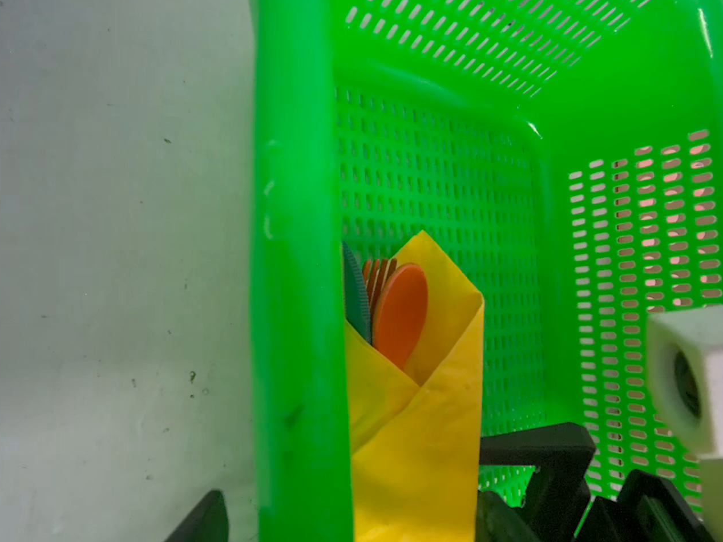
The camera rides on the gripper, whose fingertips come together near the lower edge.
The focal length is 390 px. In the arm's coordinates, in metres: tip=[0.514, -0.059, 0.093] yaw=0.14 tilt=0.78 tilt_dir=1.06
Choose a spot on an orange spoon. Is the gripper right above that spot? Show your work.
Orange spoon: at (398, 312)
Spot straight below the gripper: (353, 518)
Gap right in the picture ≈ 0.052 m
Gap up in the picture ≈ 0.052 m
Picture right, in the arm's axes = (cos(yaw), sin(yaw)) = (cos(0.14), sin(0.14)) = (0.990, 0.140)
Picture up, in the arm's axes = (-sin(yaw), cos(yaw)) = (-0.140, 0.990)
Move = gap right × picture right + gap up × picture up = 0.052 × (0.990, 0.140) + 0.052 × (-0.140, 0.990) = (0.044, 0.059) m
Goal = tip + move = (0.514, -0.059) + (0.044, 0.059) = (0.558, 0.000) m
Distance to move = √(0.044² + 0.059²) = 0.074 m
Lined up (within 0.02 m)? 0.074 ≥ 0.02, so no
